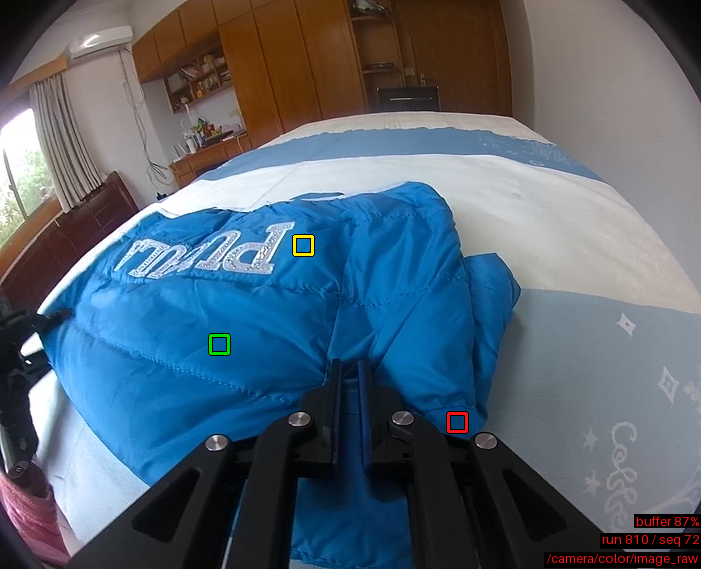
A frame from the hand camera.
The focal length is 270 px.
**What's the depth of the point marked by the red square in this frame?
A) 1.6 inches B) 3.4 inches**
B

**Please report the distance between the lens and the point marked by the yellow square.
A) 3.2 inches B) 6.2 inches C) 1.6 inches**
B

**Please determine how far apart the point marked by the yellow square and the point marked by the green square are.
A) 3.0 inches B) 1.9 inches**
A

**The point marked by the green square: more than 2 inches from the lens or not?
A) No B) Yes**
B

